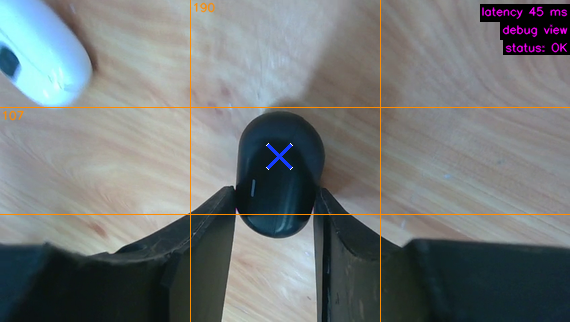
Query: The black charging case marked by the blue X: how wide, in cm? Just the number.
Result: 3.8
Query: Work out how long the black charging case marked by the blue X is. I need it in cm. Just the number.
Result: 6.0
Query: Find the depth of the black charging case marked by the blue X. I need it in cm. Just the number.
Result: 12.0
